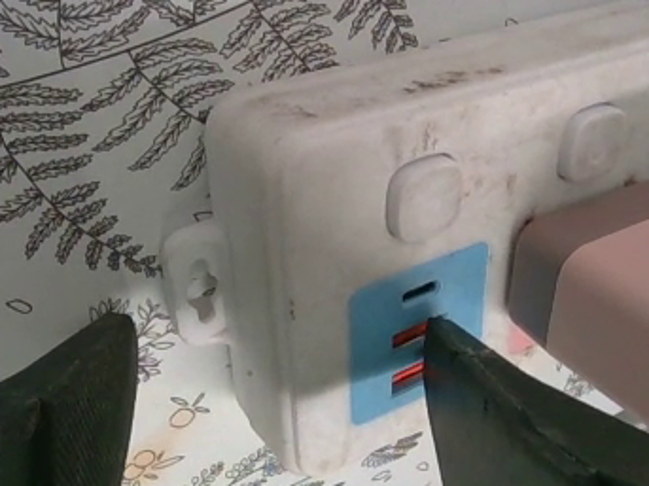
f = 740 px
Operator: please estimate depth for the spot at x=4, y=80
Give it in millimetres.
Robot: approx. 117 mm
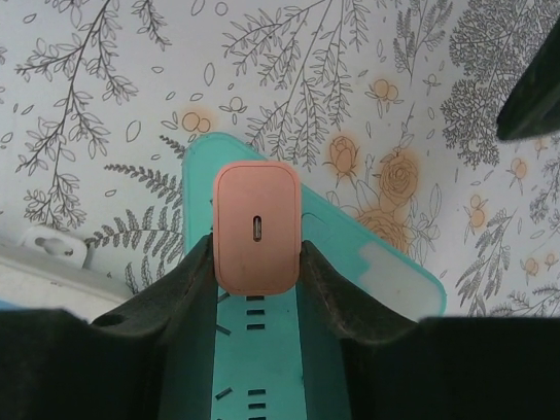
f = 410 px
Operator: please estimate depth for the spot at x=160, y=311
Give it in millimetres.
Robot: approx. 81 mm
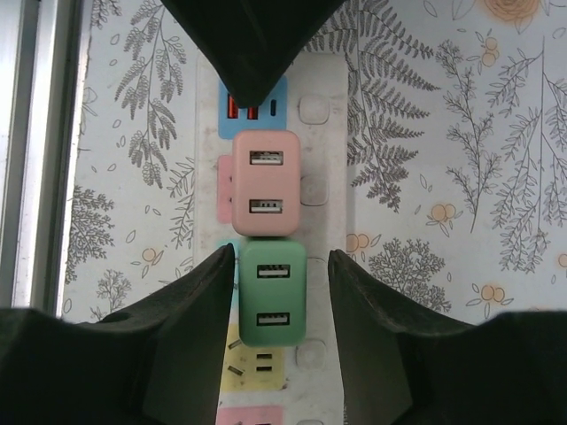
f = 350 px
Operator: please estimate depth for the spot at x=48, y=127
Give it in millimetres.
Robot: approx. 193 mm
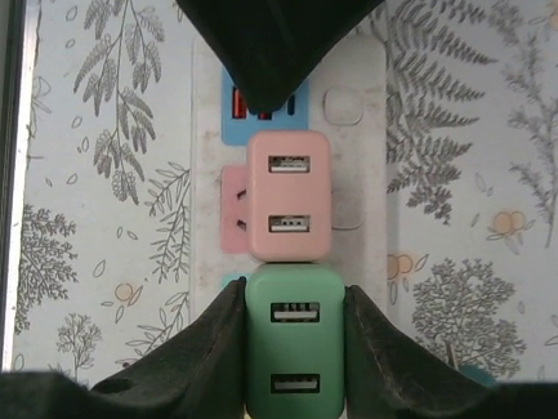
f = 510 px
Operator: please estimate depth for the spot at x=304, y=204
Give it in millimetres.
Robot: approx. 151 mm
